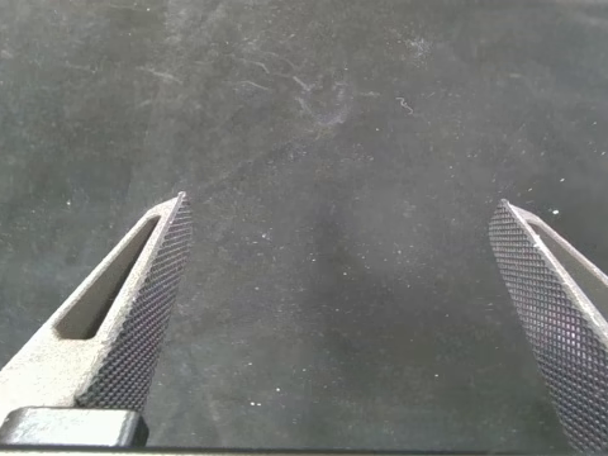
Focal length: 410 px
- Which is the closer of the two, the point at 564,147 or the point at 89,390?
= point at 89,390
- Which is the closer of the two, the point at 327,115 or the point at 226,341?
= point at 226,341
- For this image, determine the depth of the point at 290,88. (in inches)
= 9.9
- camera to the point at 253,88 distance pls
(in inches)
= 9.8
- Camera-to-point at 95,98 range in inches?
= 9.7
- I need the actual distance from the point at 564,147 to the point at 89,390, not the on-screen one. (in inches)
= 10.3
